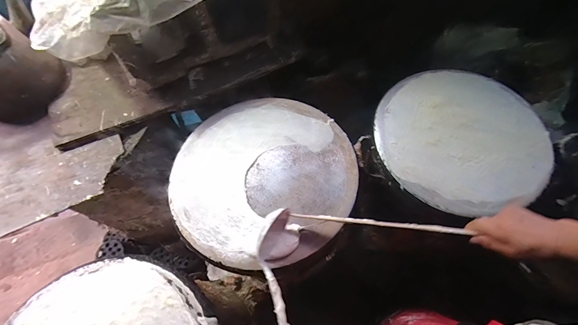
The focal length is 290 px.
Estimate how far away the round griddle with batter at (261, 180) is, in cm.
59.0
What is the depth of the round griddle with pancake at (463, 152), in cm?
62.9
